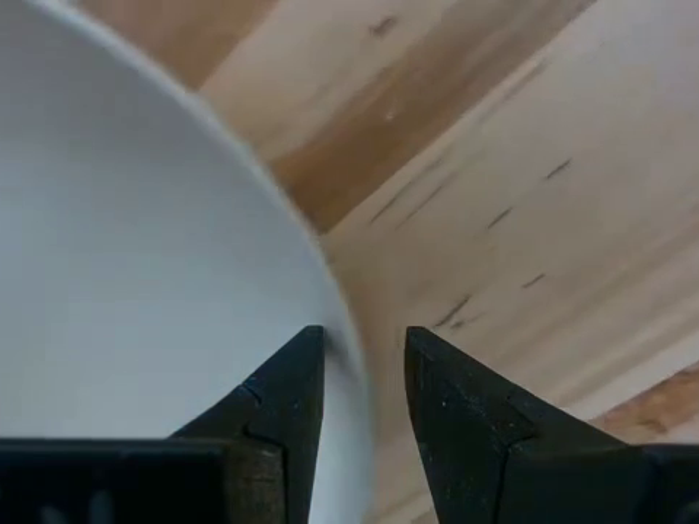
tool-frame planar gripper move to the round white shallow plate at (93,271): 7 cm to the left, 1 cm up.
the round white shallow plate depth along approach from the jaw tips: 2 cm.
